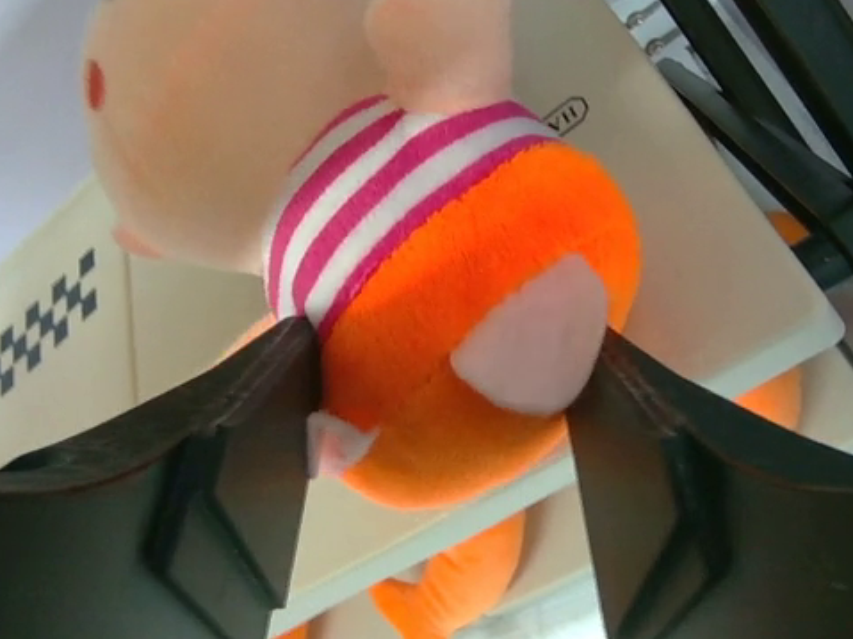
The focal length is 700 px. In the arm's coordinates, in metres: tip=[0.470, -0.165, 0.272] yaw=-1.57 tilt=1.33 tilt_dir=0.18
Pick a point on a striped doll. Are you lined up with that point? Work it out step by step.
Striped doll: pixel (412, 218)
Spot straight below the gripper: (429, 322)
Gap right in the picture ≈ 0.016 m (measured parallel to the ground, though from here the point appears left of the landing spot)
Gap up in the picture ≈ 0.009 m
Picture right, in the arm's axes = (cos(yaw), sin(yaw)) = (cos(-1.57), sin(-1.57)) = (0.001, -1.000)
Picture up, in the arm's axes = (-sin(yaw), cos(yaw)) = (1.000, 0.001)
Move = gap right × picture right + gap up × picture up = 0.016 × (0.001, -1.000) + 0.009 × (1.000, 0.001) = (0.009, -0.016) m
Goal = tip + move = (0.470, -0.165) + (0.009, -0.016) = (0.479, -0.181) m
Distance to move = √(0.009² + (-0.016)²) = 0.018 m
Lined up (within 0.02 m)? 0.018 < 0.02, so yes
